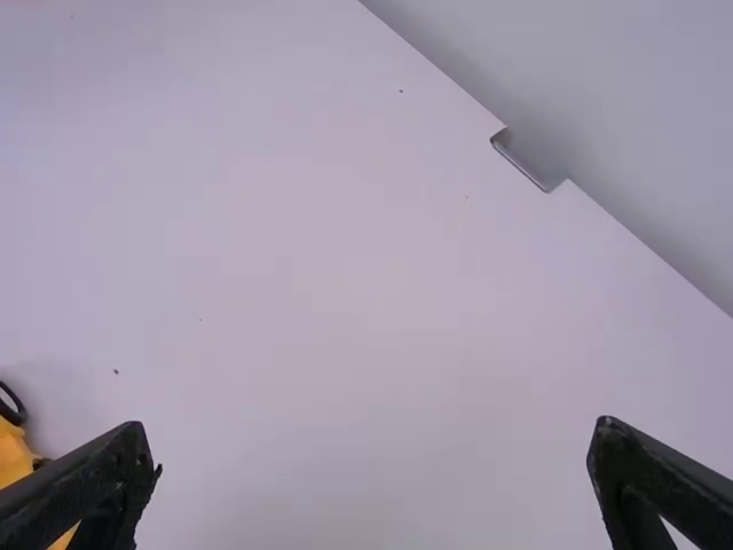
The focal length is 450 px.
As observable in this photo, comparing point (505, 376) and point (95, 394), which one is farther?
point (505, 376)

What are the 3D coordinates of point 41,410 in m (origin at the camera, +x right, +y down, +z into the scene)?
(-0.156, 0.062, 0.213)

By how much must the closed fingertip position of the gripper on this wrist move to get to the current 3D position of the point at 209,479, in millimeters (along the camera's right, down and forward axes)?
(-76, 60, 118)

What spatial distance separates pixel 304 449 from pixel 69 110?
0.27 m

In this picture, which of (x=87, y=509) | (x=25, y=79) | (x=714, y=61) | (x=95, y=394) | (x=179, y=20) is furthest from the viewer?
(x=179, y=20)

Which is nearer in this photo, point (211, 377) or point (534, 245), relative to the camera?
point (211, 377)

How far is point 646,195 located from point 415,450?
0.27 m

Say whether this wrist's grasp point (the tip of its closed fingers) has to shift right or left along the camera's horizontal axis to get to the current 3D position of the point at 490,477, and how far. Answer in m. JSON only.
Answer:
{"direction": "right", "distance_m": 0.065}

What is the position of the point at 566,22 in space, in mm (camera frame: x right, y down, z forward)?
(145, -189, 325)

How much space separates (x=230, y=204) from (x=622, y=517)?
0.26 m

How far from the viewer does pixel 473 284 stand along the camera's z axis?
29.4 centimetres

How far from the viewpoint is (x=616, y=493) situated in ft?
0.28

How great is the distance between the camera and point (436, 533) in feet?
0.72

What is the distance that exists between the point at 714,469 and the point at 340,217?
275 millimetres

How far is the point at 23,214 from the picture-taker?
258mm

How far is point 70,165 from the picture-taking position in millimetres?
279

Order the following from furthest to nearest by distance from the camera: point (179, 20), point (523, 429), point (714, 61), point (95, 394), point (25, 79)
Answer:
point (179, 20) > point (25, 79) > point (714, 61) > point (523, 429) > point (95, 394)

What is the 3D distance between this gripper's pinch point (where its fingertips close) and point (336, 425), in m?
0.15

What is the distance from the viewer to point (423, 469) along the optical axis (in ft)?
0.77

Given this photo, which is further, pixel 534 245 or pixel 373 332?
pixel 534 245

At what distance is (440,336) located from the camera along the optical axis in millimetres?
272

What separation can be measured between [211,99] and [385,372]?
23.5 centimetres

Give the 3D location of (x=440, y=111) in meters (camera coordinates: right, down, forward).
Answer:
(0.060, -0.139, 0.369)

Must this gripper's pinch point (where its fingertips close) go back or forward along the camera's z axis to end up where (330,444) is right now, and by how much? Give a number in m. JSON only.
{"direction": "forward", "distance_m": 0.136}

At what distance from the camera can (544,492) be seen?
240 mm

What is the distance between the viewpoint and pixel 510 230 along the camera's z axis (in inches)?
12.72

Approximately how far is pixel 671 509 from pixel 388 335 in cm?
19.9
